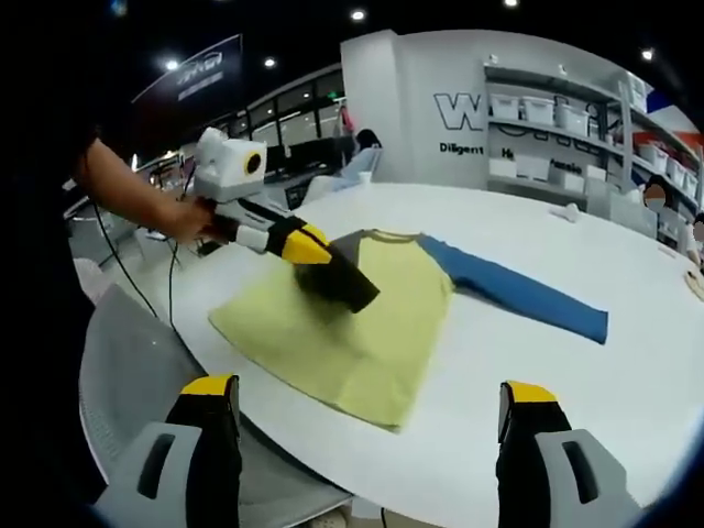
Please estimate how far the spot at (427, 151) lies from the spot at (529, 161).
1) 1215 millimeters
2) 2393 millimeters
1)
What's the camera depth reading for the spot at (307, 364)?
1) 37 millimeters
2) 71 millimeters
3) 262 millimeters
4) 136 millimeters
3)
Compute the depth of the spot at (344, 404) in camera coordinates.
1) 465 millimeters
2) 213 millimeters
2)
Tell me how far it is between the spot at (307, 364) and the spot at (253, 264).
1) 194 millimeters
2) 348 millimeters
2)
